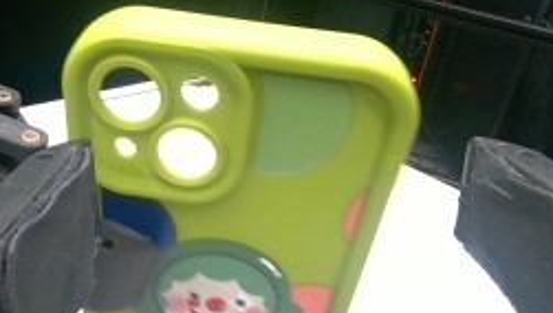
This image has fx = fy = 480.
* **the case near x=256, y=201 depth:** 11.6 centimetres.
* **nearer to lens (pixel x=327, y=263 / pixel x=27, y=278):** Pixel x=27, y=278.
* **pixel x=307, y=23 depth (from camera):** 168.8 centimetres.
* **pixel x=221, y=276 depth:** 12.7 centimetres.
* **distance from camera to pixel x=287, y=100:** 10.4 centimetres.
